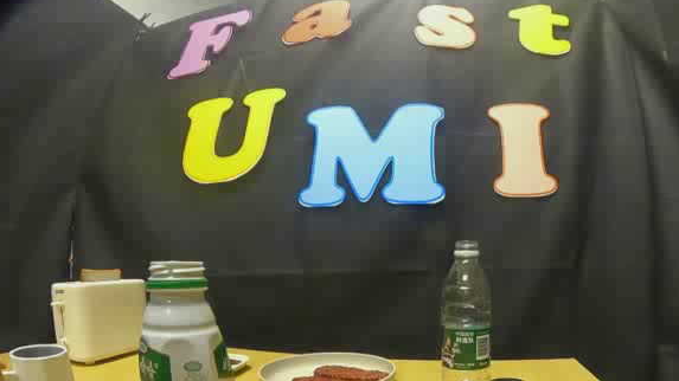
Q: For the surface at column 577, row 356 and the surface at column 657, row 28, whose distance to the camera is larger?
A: the surface at column 657, row 28
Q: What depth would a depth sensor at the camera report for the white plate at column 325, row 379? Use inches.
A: about 17.4 inches
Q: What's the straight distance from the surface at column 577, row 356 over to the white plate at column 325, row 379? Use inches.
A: about 21.9 inches
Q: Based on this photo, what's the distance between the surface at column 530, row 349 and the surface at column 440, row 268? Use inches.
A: about 10.8 inches
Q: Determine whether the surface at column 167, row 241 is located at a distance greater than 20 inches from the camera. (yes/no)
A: yes
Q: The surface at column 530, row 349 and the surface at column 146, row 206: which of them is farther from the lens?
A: the surface at column 146, row 206
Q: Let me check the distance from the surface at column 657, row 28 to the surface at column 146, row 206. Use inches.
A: about 60.6 inches
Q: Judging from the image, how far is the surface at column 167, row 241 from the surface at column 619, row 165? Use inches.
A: about 44.1 inches
